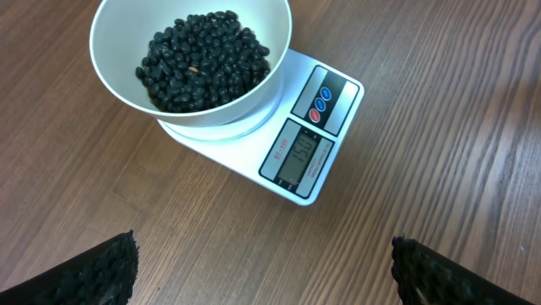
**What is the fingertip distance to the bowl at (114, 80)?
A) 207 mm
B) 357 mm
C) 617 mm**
A

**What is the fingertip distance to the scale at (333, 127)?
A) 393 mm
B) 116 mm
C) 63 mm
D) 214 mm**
D

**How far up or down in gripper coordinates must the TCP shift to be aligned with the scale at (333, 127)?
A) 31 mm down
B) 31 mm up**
A

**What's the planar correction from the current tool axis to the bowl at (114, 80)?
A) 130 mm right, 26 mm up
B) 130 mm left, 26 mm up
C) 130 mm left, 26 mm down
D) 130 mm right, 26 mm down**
B

